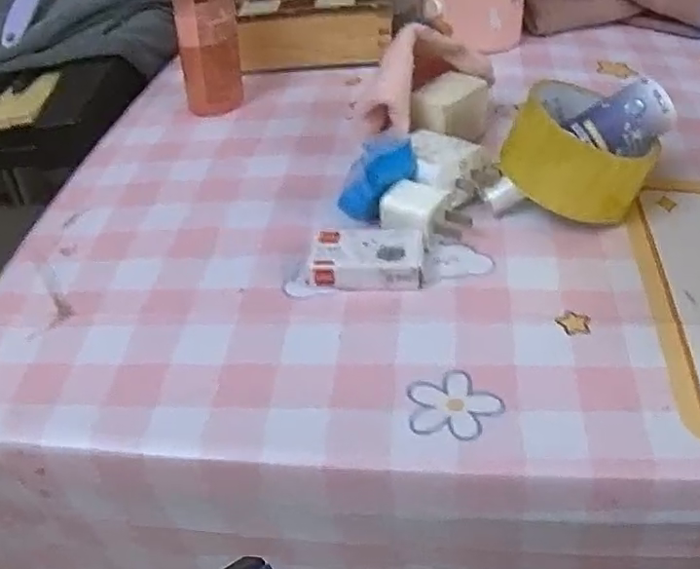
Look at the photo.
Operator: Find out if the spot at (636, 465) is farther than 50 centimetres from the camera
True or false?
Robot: false
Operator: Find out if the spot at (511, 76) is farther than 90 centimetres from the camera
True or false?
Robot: false
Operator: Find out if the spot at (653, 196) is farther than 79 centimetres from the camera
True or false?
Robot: false
